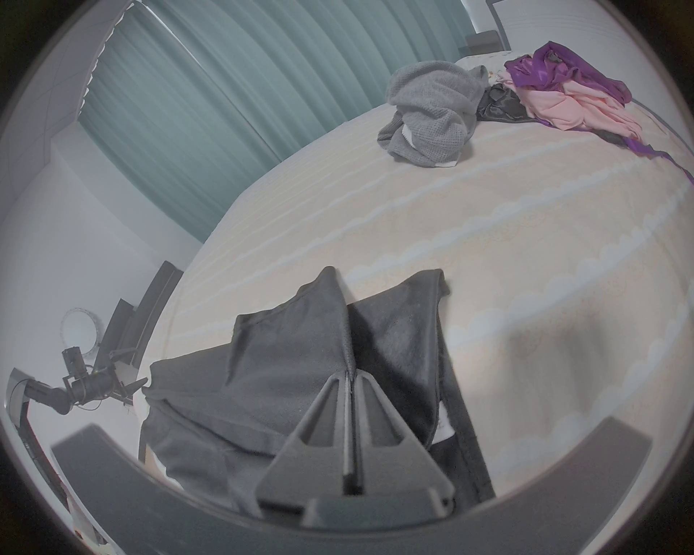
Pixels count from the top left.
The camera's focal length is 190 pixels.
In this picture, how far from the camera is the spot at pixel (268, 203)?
500 millimetres
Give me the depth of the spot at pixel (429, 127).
173 millimetres
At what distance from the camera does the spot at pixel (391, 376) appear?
97 millimetres
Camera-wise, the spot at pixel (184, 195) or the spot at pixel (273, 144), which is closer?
The spot at pixel (273, 144)
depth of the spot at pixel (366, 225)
205 millimetres
